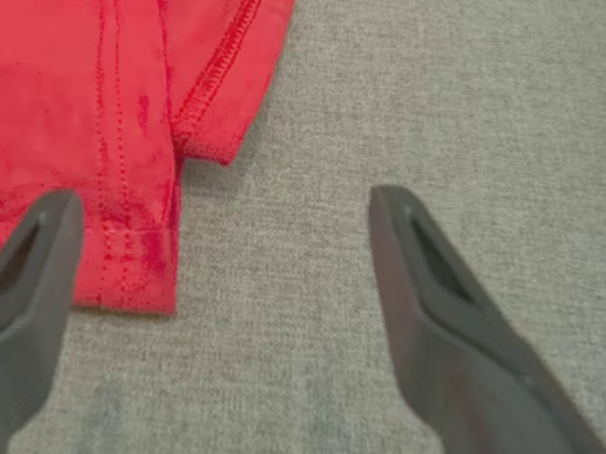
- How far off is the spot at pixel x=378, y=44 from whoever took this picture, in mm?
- The spot at pixel x=378, y=44 appears at a camera distance of 226 mm.
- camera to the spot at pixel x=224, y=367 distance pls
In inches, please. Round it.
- The depth of the spot at pixel x=224, y=367 is 6 in.
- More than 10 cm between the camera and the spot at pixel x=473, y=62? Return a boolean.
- true
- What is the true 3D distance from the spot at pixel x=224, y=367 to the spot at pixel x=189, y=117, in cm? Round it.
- Measured point to point, the spot at pixel x=224, y=367 and the spot at pixel x=189, y=117 are 6 cm apart.
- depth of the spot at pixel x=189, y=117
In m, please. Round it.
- The spot at pixel x=189, y=117 has a depth from the camera of 0.17 m.
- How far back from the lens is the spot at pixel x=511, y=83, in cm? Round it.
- The spot at pixel x=511, y=83 is at a depth of 23 cm.
